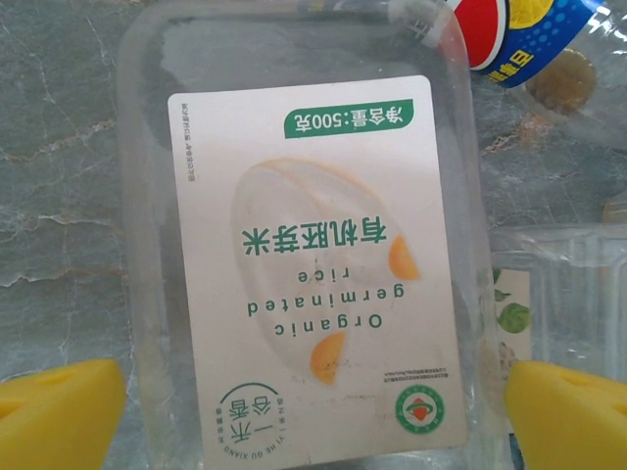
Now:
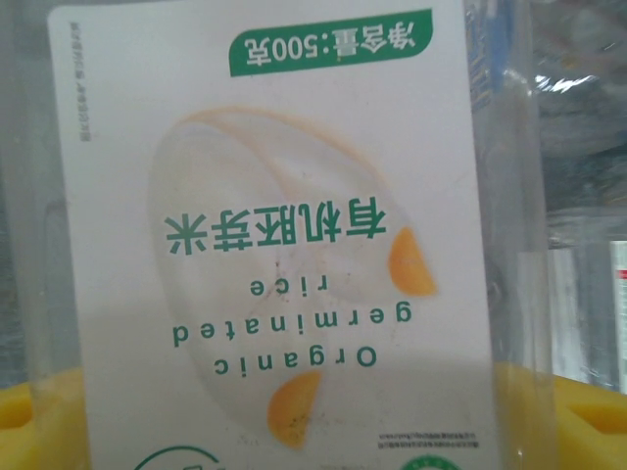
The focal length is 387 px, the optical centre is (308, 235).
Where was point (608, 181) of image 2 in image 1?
out of view
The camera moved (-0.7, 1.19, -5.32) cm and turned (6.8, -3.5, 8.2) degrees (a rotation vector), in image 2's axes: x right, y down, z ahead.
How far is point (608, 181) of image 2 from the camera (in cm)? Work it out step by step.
In image 1: out of view, so can't triangulate
Estimated depth ≈ 19.7 cm
